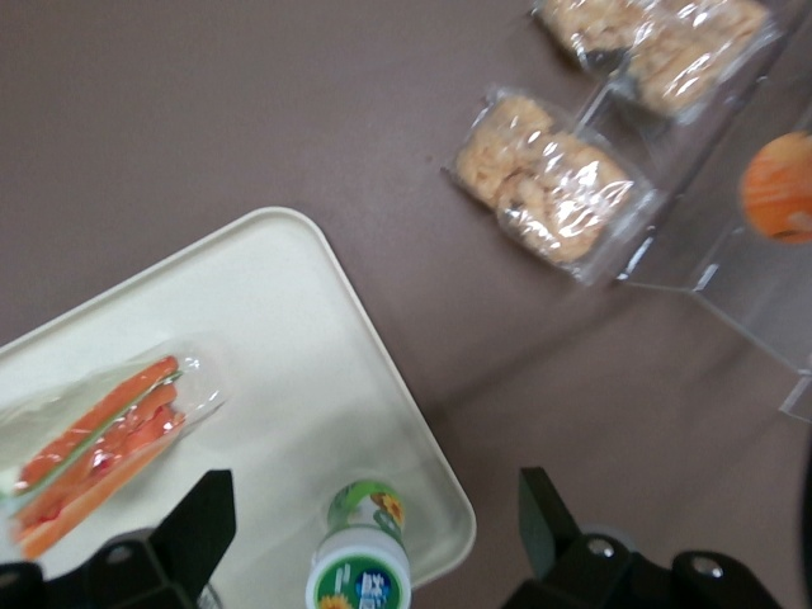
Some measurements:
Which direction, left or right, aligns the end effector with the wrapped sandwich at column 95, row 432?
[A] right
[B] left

[B] left

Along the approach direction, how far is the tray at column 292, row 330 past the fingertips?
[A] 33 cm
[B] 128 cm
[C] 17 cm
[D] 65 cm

[C] 17 cm

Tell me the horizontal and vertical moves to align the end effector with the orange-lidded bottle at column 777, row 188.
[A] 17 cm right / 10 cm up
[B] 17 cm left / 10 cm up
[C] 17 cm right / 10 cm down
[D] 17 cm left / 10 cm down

[A] 17 cm right / 10 cm up

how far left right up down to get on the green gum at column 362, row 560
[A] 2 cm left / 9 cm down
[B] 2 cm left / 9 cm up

[A] 2 cm left / 9 cm down

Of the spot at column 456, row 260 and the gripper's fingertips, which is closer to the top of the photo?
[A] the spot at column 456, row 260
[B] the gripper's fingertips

[A] the spot at column 456, row 260

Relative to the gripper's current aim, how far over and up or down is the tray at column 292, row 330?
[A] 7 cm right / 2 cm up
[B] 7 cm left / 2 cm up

[B] 7 cm left / 2 cm up

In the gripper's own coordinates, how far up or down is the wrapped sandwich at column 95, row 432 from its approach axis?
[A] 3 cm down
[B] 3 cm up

[A] 3 cm down

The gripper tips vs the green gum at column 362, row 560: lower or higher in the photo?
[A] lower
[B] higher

[B] higher

